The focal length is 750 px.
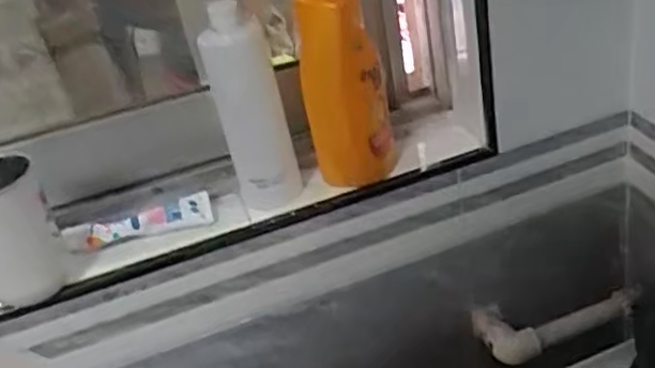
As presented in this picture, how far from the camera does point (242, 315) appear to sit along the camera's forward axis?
789 millimetres

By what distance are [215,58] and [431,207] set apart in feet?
0.93

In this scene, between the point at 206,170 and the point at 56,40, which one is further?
the point at 56,40

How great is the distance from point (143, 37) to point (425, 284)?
5.144ft

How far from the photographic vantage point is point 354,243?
809mm

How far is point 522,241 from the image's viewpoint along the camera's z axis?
2.962 ft

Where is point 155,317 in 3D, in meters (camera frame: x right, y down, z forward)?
(-0.165, 0.129, 0.763)

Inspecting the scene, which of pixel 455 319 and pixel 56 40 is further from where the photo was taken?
pixel 56 40

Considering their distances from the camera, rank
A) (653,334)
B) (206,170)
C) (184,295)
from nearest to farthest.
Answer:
(653,334), (184,295), (206,170)

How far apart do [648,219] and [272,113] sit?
521 mm

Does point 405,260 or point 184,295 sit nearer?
point 184,295

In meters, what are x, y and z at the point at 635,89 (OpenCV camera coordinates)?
(0.365, -0.112, 0.856)

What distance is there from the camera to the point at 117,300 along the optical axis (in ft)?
2.44

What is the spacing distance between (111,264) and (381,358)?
327 millimetres

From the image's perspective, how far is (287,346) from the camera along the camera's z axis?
85.1cm

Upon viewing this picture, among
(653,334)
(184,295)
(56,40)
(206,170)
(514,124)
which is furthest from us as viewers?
(56,40)

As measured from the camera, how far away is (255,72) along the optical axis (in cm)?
74.2

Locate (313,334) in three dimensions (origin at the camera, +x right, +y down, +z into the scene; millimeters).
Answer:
(-15, 163, 836)

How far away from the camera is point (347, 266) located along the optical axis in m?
0.82

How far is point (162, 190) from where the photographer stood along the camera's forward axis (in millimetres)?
832

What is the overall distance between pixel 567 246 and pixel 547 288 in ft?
0.20

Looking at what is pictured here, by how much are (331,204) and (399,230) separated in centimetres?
9.3

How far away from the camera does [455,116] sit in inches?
36.93
